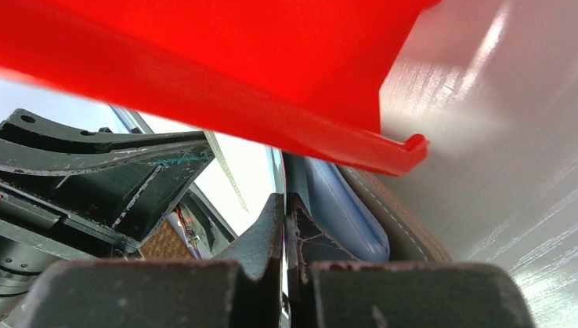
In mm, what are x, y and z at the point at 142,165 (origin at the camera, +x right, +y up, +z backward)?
(-92, -1, -212)

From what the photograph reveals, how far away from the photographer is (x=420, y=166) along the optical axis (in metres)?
0.103

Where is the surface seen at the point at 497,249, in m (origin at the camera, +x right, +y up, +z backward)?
(0.059, -0.024, -0.095)

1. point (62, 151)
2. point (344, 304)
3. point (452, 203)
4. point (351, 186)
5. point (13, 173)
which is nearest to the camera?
point (344, 304)

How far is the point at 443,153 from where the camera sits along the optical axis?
93 mm

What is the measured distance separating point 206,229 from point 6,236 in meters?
0.221

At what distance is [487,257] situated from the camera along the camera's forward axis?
0.100m

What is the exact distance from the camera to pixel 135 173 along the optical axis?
21.3cm

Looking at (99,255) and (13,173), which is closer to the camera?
(13,173)

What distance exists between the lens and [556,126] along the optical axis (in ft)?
0.224

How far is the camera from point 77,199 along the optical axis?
0.201 metres

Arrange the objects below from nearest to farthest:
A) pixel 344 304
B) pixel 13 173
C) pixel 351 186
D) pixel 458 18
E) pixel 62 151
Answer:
pixel 344 304
pixel 458 18
pixel 351 186
pixel 13 173
pixel 62 151

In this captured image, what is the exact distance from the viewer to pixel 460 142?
0.287ft

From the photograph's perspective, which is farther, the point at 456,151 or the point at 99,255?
the point at 99,255

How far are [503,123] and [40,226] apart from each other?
0.227 m

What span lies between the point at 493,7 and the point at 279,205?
0.280ft

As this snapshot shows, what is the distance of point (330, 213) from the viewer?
13.5 cm

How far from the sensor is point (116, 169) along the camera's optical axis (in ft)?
0.675

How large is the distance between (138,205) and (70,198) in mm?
39

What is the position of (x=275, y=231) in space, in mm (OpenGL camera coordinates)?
(-4, -19, -98)

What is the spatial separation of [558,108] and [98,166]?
212 millimetres

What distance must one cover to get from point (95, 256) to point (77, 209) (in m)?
0.033

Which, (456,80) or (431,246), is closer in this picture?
(456,80)
